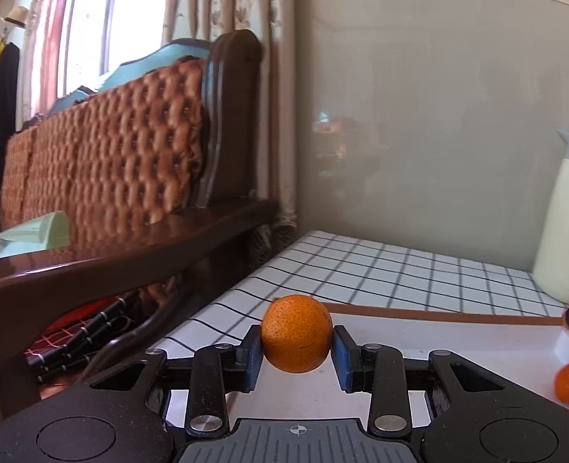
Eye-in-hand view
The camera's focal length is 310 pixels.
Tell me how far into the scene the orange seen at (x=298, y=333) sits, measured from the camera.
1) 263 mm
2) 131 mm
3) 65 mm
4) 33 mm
2
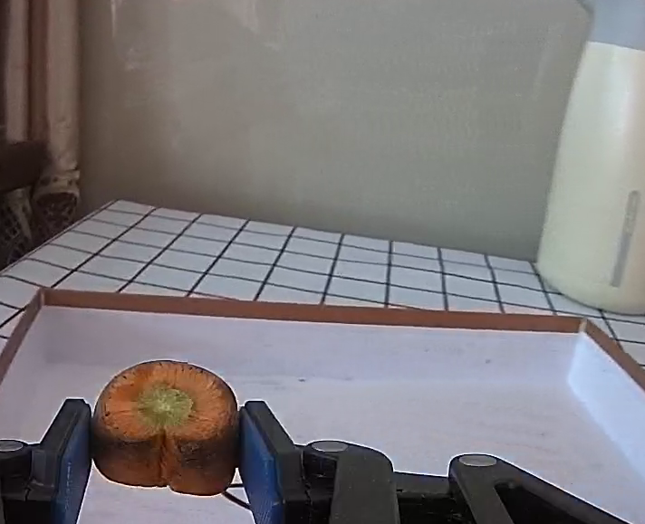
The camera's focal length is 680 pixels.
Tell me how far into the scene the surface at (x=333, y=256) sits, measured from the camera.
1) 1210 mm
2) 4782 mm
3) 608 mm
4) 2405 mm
3
